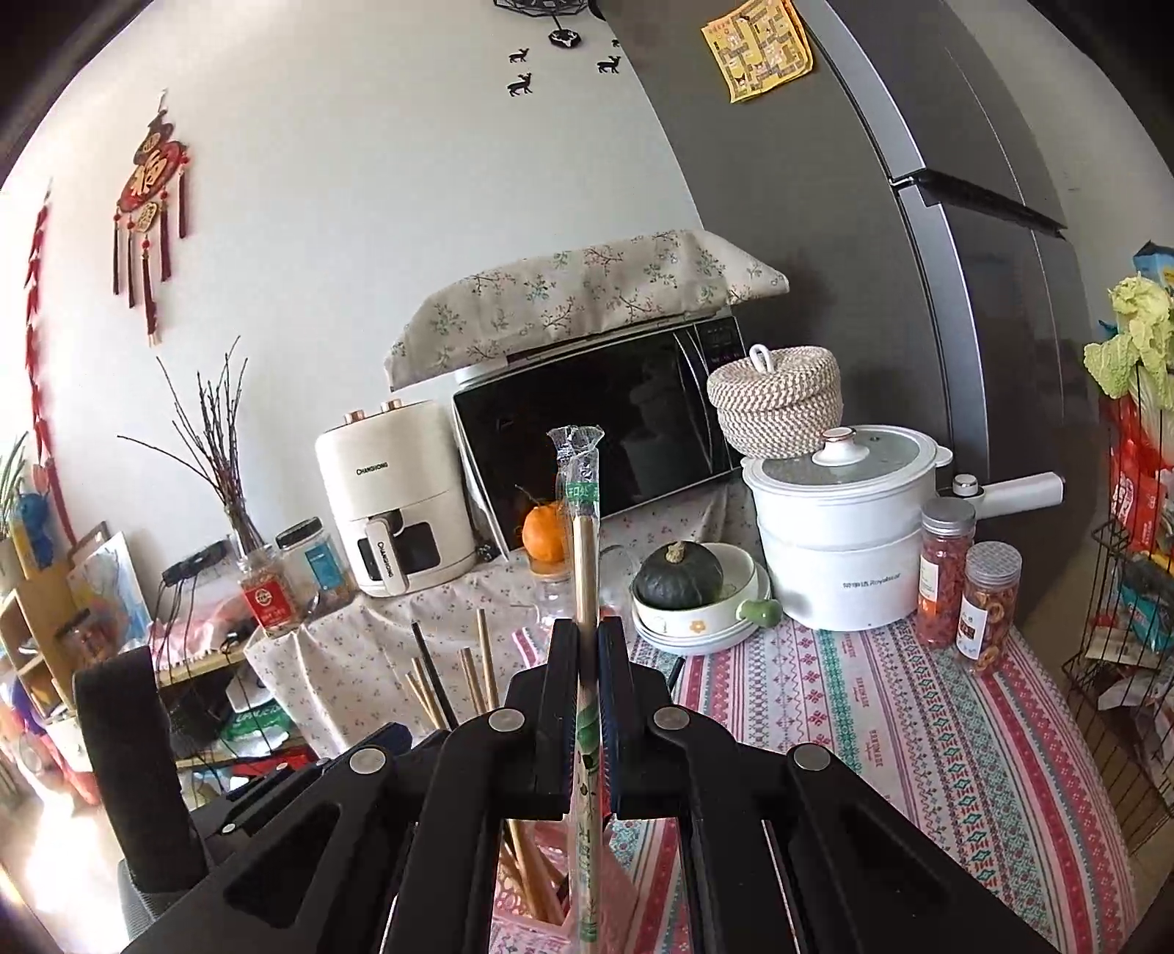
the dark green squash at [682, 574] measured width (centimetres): 9.9
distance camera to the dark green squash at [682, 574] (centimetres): 48.8
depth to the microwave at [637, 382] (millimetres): 631
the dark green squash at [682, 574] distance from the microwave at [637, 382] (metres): 0.296
